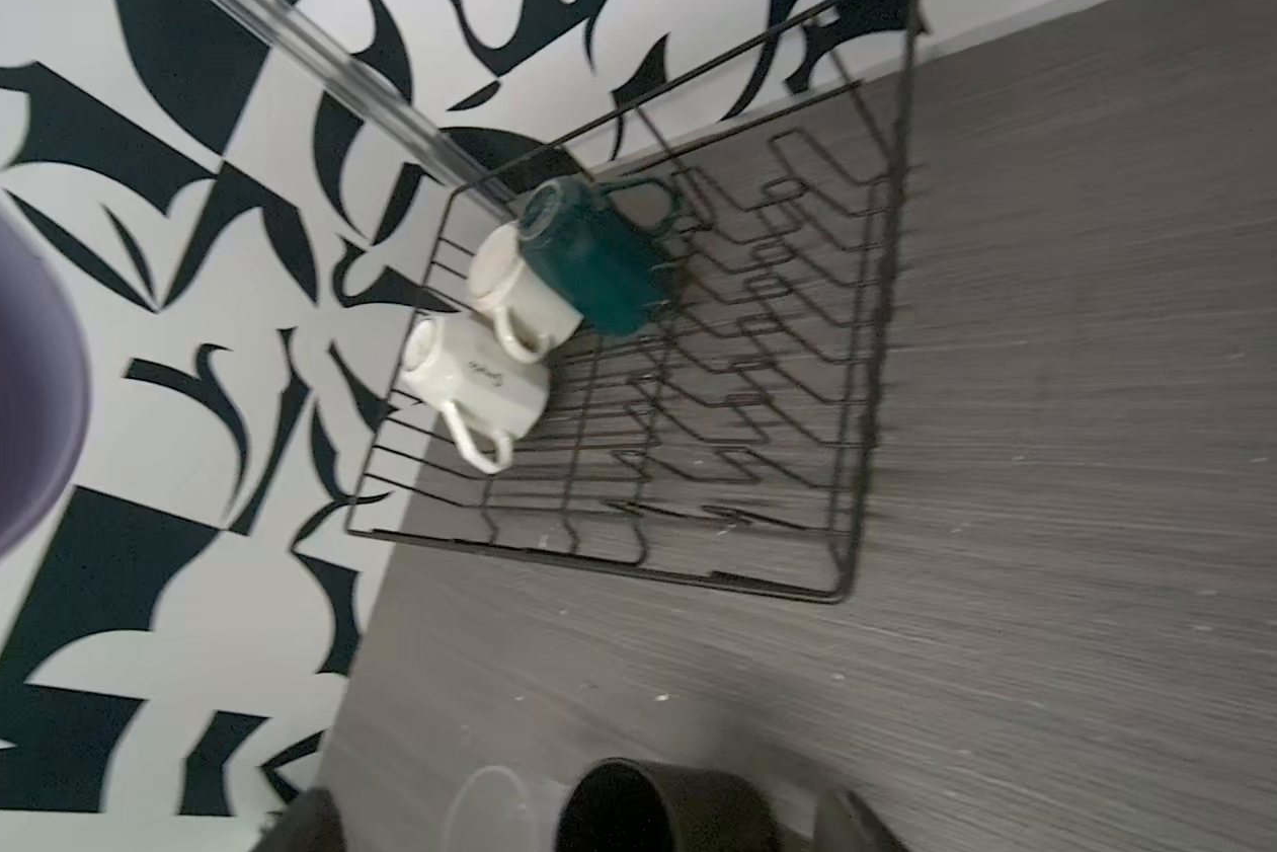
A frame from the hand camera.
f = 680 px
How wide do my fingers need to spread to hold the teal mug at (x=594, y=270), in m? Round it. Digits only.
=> 0.11
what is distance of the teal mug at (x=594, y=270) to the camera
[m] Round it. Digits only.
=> 0.50
